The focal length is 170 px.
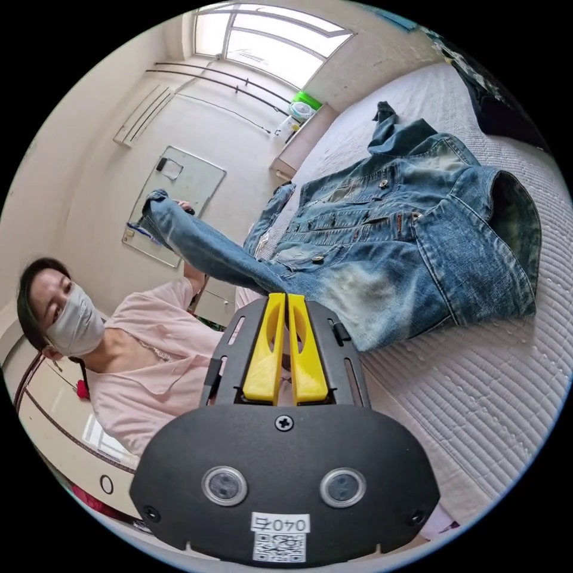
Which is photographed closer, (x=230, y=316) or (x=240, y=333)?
(x=240, y=333)

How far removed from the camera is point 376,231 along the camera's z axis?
0.846 ft

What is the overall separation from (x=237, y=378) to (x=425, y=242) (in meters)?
0.236

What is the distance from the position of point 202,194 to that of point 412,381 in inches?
89.61

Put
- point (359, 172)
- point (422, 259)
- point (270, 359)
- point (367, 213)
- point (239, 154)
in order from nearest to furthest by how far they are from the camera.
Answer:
point (270, 359) < point (422, 259) < point (367, 213) < point (359, 172) < point (239, 154)

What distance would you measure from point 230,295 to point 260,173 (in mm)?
1536

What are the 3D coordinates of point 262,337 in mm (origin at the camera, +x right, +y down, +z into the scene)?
(-13, 22, 82)

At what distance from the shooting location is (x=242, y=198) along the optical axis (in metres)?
1.831

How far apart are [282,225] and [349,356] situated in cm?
92.3

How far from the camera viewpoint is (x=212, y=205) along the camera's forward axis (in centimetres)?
173.8

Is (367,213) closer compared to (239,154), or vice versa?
(367,213)

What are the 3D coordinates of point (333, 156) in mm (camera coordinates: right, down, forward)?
(267, -802, 768)

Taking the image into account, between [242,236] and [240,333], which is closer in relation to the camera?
[240,333]

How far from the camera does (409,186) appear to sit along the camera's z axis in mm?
238

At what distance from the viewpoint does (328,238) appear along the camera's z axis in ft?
1.321

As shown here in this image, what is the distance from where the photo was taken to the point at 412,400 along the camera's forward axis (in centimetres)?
13.5

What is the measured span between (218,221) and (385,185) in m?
1.972

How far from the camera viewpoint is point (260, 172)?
1769 millimetres

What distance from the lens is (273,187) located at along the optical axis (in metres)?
1.886

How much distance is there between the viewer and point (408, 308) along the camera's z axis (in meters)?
0.155

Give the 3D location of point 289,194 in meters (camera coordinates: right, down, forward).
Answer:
(0.016, -0.744, 1.137)

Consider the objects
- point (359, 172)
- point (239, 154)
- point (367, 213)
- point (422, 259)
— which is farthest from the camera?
point (239, 154)

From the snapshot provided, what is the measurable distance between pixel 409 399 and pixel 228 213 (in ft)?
7.215
